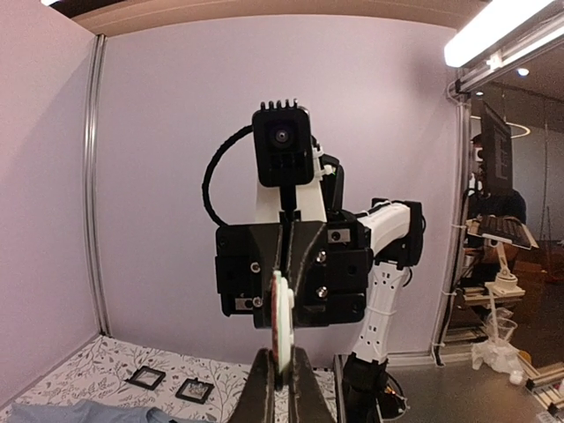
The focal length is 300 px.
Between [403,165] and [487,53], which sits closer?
[487,53]

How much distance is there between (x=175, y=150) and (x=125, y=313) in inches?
20.80

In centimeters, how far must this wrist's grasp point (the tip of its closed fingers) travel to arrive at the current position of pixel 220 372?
70.0

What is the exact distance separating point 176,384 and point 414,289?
0.645 metres

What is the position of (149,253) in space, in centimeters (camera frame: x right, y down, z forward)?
(-36.6, 12.8, 78.6)

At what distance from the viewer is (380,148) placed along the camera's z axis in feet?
2.281

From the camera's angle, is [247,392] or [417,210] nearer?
[247,392]

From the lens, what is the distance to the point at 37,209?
583 mm

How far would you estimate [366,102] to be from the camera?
687 millimetres

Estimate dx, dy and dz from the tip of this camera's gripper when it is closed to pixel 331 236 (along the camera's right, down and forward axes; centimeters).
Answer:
(3.4, -3.3, 10.3)

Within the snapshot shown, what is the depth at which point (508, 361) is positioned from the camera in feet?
1.888

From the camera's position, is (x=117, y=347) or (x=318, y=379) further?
(x=117, y=347)

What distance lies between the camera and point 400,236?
46.4 centimetres

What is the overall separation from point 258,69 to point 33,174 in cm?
63.0

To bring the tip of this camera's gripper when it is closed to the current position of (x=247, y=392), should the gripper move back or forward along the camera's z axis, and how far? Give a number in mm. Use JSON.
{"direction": "back", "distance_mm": 27}

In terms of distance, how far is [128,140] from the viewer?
0.762 m

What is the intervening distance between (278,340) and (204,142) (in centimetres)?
71.2

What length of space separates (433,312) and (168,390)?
2.315 feet

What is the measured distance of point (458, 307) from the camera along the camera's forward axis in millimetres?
932

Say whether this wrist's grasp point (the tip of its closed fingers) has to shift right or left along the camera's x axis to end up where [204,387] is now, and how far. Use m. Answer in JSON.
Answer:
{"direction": "left", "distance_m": 0.175}

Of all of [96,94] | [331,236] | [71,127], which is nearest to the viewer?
[331,236]

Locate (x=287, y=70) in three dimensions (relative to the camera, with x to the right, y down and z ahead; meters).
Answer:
(0.020, -0.344, 0.699)

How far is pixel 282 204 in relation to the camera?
196 millimetres

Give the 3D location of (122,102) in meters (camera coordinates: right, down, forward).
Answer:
(-0.456, -0.304, 0.754)

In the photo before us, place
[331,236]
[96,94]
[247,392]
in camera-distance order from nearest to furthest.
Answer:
1. [247,392]
2. [331,236]
3. [96,94]

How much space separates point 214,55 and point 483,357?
3.671 feet

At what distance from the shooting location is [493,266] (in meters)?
1.161
